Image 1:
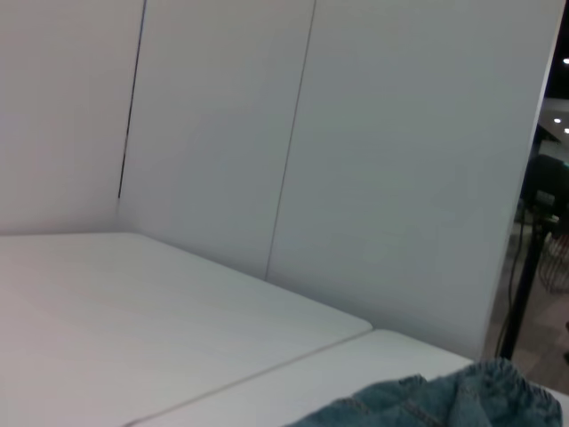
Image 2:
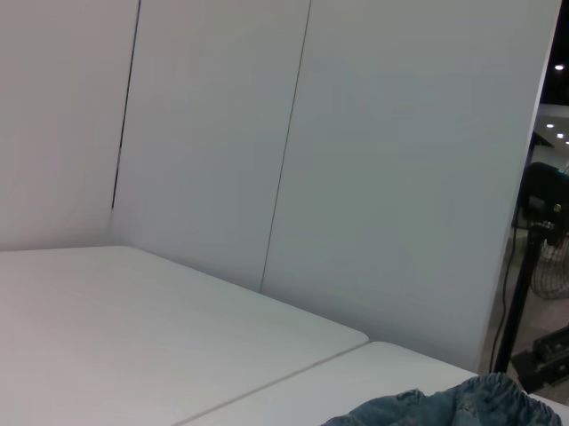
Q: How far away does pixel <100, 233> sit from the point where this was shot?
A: 116.2 centimetres from the camera.
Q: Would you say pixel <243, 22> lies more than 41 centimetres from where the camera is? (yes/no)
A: Yes
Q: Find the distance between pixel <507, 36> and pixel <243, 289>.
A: About 57.9 centimetres, straight-line.
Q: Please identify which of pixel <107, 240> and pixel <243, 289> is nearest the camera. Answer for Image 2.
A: Pixel <243, 289>, by the look of it.
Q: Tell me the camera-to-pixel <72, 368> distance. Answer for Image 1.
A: About 52.0 centimetres.
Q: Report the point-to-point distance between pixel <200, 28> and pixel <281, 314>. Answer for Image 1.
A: They're about 61.0 centimetres apart.
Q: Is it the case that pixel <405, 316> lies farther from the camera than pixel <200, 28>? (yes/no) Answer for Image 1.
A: No
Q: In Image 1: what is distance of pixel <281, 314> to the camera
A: It's about 79.8 centimetres away.
